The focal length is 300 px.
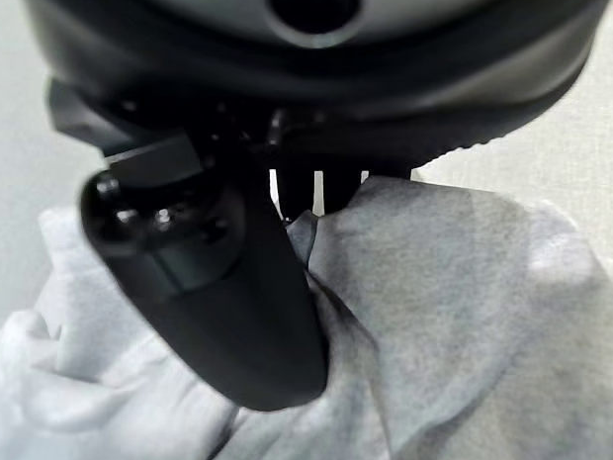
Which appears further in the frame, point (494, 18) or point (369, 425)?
point (369, 425)

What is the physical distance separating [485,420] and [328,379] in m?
0.054

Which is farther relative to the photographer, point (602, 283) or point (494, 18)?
point (602, 283)

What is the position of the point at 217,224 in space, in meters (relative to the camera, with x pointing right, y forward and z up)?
(-0.019, 0.063, 0.001)

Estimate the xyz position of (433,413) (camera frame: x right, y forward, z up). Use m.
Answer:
(0.042, 0.095, -0.060)

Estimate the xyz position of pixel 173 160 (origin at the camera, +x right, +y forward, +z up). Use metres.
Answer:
(-0.026, 0.060, 0.014)

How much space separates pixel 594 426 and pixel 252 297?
114 millimetres

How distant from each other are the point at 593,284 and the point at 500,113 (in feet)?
0.255

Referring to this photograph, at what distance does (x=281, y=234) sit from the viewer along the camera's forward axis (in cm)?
7.6

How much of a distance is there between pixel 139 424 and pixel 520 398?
14.6 cm

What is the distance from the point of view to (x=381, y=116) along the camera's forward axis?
62 millimetres

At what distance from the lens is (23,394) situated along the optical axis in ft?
0.472

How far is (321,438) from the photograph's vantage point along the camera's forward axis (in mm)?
97

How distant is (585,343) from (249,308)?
0.369ft

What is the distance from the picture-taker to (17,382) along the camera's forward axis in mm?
145

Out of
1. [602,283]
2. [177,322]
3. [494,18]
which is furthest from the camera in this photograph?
[602,283]

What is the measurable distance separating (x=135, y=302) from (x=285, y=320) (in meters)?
0.036

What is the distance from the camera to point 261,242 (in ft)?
0.232

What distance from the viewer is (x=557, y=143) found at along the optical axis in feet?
0.597

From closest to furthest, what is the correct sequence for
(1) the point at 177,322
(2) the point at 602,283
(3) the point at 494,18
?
1. (3) the point at 494,18
2. (1) the point at 177,322
3. (2) the point at 602,283

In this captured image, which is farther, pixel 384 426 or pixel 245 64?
pixel 384 426

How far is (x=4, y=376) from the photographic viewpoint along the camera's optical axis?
0.144m

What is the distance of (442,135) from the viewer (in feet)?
0.238
